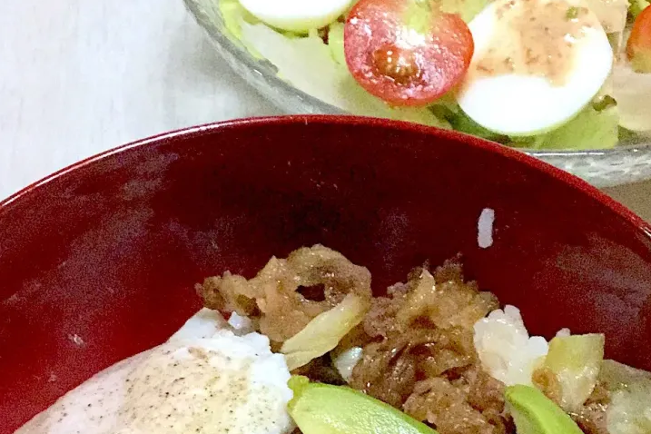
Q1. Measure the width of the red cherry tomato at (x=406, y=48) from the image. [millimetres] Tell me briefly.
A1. That'd be about 31 millimetres.

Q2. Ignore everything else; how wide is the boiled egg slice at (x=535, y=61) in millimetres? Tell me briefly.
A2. I'd say 39 millimetres.

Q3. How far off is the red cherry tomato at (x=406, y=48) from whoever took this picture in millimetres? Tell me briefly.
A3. Estimated at 373 millimetres.

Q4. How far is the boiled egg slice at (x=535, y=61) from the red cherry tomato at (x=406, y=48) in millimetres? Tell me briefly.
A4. About 31 millimetres.

